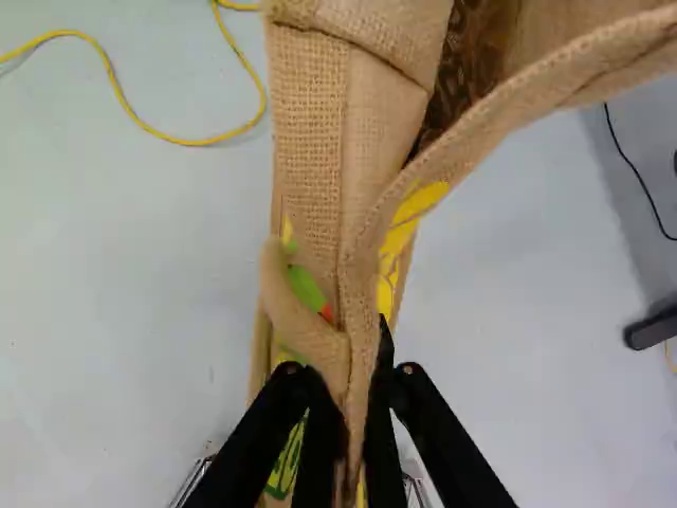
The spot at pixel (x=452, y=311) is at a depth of 707 mm.
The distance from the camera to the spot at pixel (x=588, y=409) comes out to 748 mm.
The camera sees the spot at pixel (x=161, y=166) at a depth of 642 mm.
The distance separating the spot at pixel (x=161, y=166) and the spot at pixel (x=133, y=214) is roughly 143 mm.
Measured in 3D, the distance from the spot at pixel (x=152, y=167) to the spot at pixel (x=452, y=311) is 881 mm.
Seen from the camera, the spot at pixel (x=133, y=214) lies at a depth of 648 mm.
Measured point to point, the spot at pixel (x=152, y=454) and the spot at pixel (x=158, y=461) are 26 mm apart.
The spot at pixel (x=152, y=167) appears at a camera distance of 642 mm.
